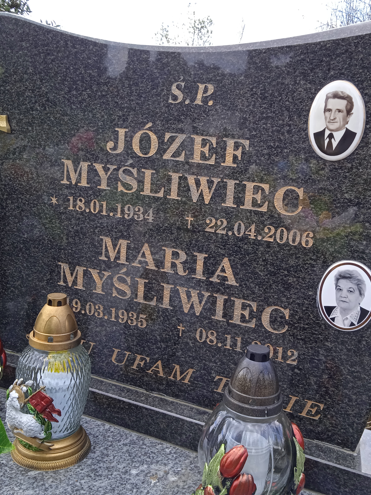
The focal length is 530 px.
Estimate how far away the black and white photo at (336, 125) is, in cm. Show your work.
Opposite edges: (336, 80), (336, 160)
Physical size ≈ 12.5 cm
Apparent size = 160 - 80 = 80 px
Depth = focal length × physical size / apparent size = 530 × 12.5 / 80 = 82.8 cm
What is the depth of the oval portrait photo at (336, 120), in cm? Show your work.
Opposite edges: (336, 80), (336, 160)
Physical size ≈ 12.6 cm
Apparent size = 160 - 80 = 80 px
Depth = focal length × physical size / apparent size = 530 × 12.6 / 80 = 83.5 cm
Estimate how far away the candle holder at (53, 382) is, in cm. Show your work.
Opposite edges: (50, 293), (47, 470)
Physical size ≈ 30.1 cm
Apparent size = √((50 - 47)² + (470 - 293)²) = 177 px
Depth = focal length × physical size / apparent size = 530 × 30.1 / 177 = 90.1 cm
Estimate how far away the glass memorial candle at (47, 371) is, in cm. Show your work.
Opposite edges: (48, 294), (47, 470)
Physical size ≈ 30.0 cm
Apparent size = √((48 - 47)² + (470 - 294)²) = 176 px
Depth = focal length × physical size / apparent size = 530 × 30.0 / 176 = 90.3 cm
